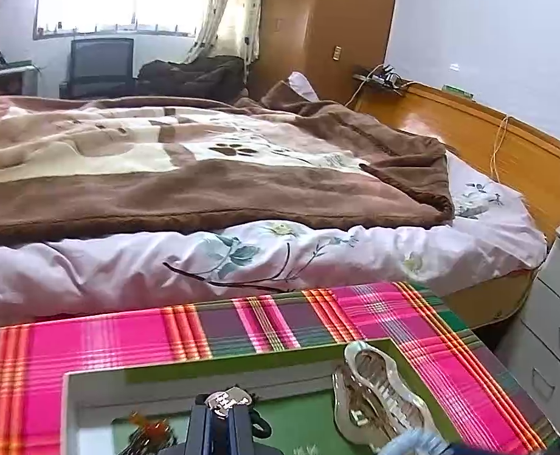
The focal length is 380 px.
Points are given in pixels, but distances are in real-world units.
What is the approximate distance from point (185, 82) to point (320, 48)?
32.48 inches

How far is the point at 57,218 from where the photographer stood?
1.585 ft

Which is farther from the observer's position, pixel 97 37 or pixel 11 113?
pixel 97 37

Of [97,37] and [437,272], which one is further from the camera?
[97,37]

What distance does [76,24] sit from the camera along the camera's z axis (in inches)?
80.49

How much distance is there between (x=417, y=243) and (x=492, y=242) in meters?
0.312

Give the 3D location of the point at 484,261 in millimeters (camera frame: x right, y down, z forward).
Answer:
(507, 53, 827)

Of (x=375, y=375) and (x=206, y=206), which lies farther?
(x=206, y=206)

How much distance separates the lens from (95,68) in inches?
83.07

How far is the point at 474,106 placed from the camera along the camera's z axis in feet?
4.946

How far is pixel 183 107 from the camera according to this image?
168.0cm

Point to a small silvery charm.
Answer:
[226, 398]

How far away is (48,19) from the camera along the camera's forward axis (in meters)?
1.923

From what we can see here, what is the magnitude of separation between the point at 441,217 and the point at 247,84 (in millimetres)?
2050

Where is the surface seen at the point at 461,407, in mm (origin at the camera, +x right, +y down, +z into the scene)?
(167, 144, 274)

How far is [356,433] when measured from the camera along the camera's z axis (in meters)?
0.218

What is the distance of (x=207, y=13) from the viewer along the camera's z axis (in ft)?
7.430

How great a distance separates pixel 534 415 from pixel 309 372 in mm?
255
